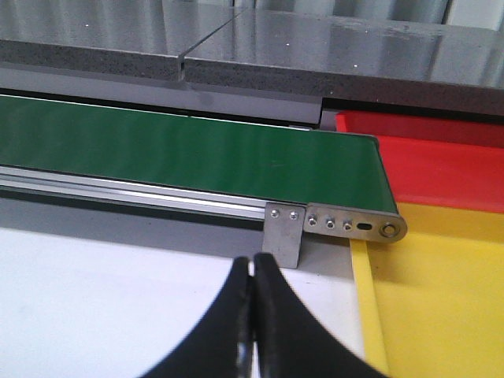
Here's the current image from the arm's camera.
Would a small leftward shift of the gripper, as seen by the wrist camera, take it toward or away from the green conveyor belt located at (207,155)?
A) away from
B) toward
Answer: B
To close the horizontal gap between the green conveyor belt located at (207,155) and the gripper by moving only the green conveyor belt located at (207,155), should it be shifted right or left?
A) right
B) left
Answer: A
